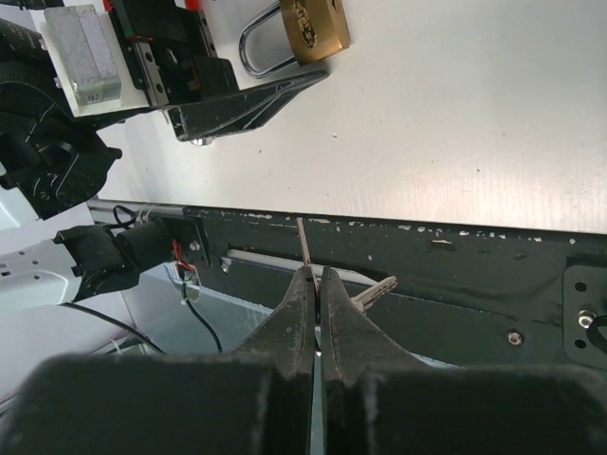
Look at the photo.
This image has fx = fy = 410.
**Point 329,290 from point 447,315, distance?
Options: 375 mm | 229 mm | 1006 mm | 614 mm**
229 mm

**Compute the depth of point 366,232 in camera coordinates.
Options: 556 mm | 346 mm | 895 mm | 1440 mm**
346 mm

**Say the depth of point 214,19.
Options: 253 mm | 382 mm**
382 mm

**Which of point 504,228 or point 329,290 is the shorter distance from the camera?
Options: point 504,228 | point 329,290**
point 329,290

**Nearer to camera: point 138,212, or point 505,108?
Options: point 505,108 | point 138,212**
point 505,108

